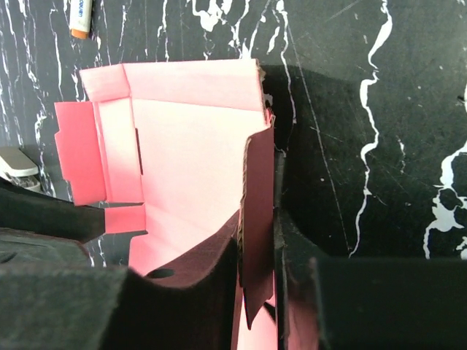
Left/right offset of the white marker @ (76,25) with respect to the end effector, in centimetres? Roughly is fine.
Left by 14 cm
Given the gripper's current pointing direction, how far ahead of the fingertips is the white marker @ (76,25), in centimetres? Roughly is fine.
17 cm
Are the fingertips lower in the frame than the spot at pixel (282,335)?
No
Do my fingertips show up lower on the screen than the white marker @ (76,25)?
Yes
